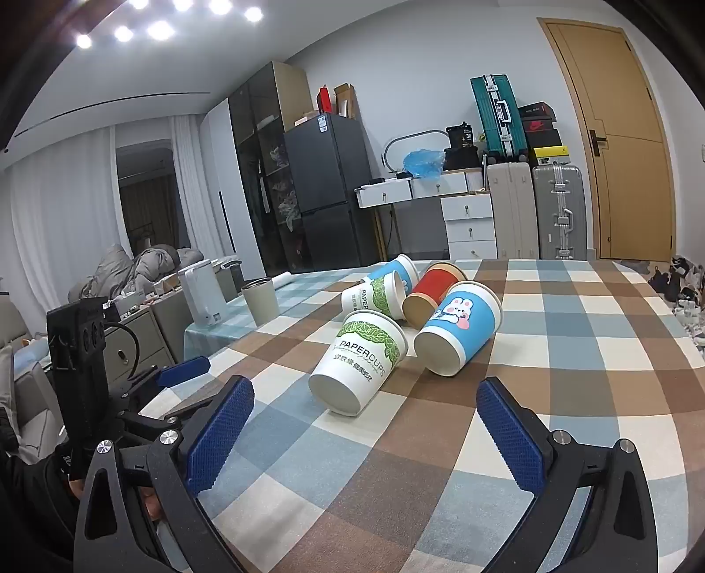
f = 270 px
more distant: the spot at pixel column 199, row 187 or the spot at pixel column 259, row 378	The spot at pixel column 199, row 187
more distant: the spot at pixel column 493, row 323 or the spot at pixel column 388, row 164	The spot at pixel column 388, row 164
more distant: the spot at pixel column 426, row 334 or the spot at pixel column 298, row 378	The spot at pixel column 298, row 378
depth at the spot at pixel column 379, row 375	24.1 centimeters
3D distance between the spot at pixel column 493, row 323 and the spot at pixel column 298, row 378	23.9 centimeters
the spot at pixel column 379, row 375 distance from the spot at pixel column 426, row 334	6.2 centimeters
